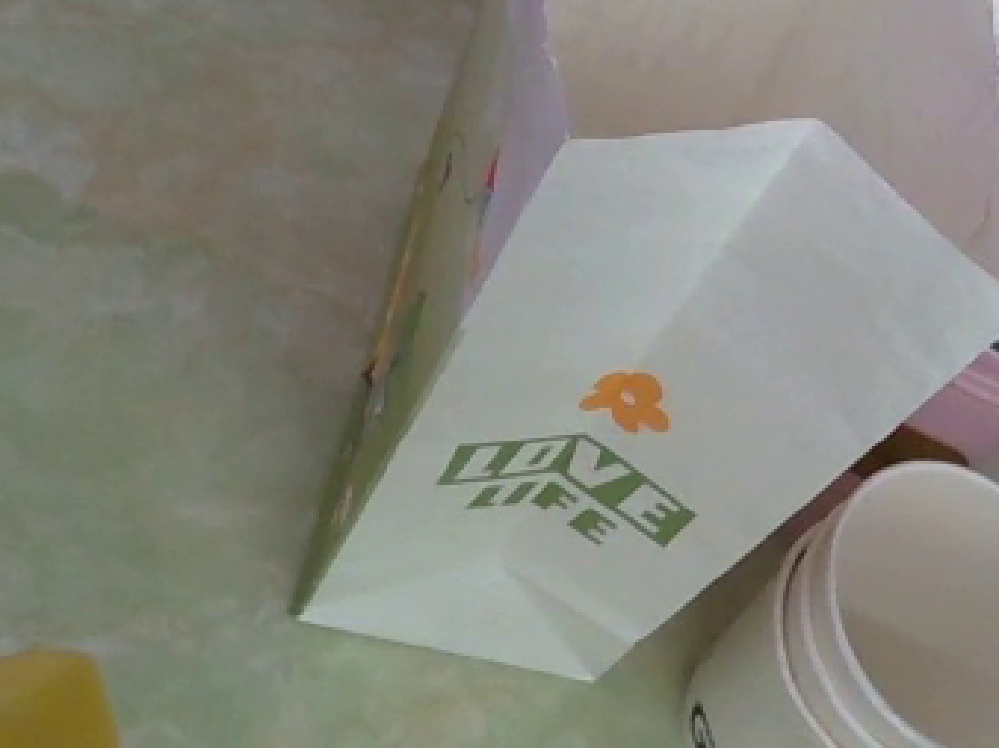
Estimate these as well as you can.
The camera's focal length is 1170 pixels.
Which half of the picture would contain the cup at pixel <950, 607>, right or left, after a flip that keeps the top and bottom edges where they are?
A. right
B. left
B

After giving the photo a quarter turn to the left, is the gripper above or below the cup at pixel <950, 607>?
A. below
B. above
A

